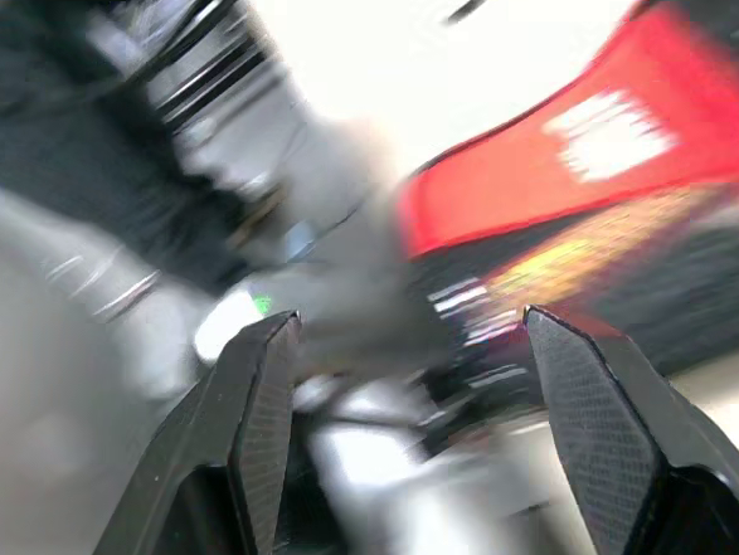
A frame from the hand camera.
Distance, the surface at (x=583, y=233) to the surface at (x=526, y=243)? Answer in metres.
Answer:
0.022m
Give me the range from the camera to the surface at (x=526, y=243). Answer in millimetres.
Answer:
211mm
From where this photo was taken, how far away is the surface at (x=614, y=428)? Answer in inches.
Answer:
2.8in
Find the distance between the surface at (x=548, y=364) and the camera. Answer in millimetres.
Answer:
98mm
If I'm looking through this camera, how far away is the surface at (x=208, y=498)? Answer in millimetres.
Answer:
60mm
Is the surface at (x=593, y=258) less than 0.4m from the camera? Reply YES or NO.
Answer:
YES
